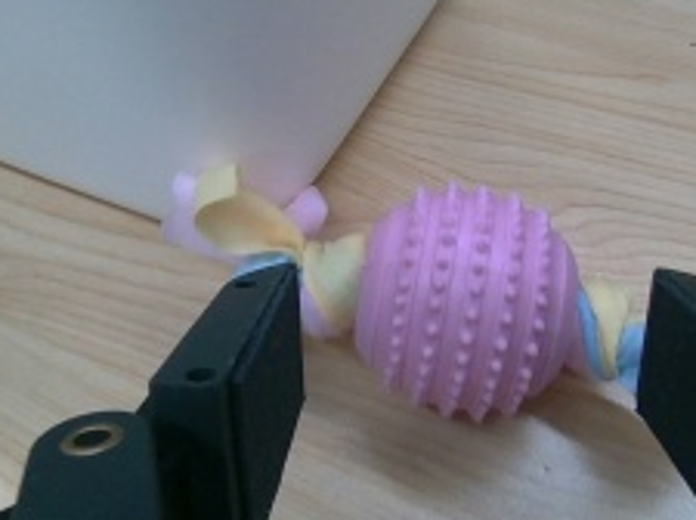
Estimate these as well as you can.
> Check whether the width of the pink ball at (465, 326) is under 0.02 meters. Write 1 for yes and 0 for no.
0
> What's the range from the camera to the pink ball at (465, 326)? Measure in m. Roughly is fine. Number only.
0.15
